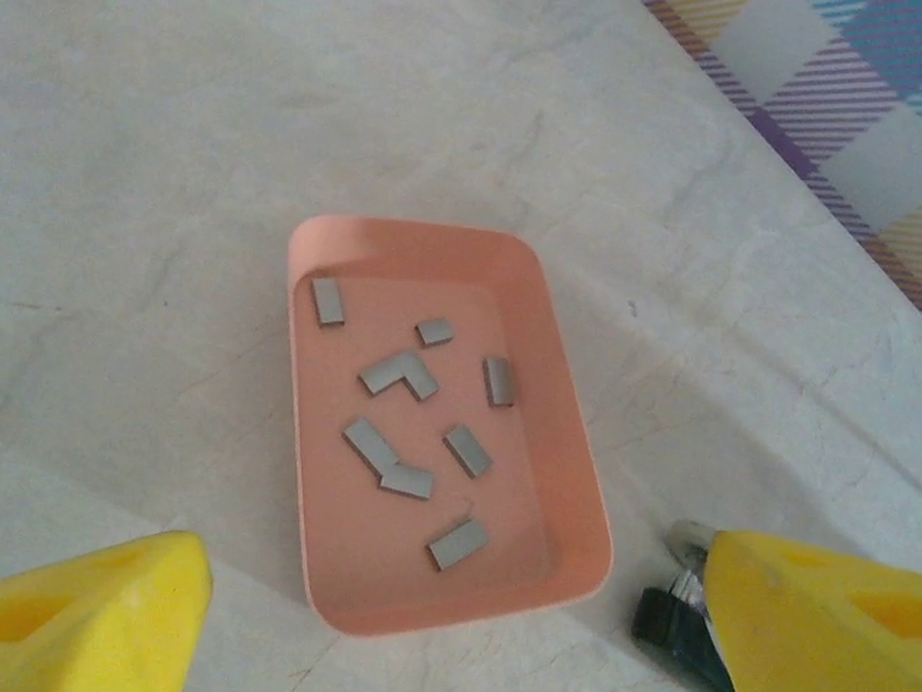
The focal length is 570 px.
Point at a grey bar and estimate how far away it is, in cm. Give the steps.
Position in the image: (466, 539)
Opposite edges: (434, 558), (483, 528)
Apparent span = √((483 − 434)² + (558 − 528)²) = 57 px
True span ≈ 2.7 cm
Depth = focal length × true span / apparent span = 570 × 2.7 / 57 = 27.0 cm
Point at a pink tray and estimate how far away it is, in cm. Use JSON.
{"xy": [405, 273], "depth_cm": 31.2}
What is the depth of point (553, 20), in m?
0.493
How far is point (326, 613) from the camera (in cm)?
23.0
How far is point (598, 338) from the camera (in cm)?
35.2
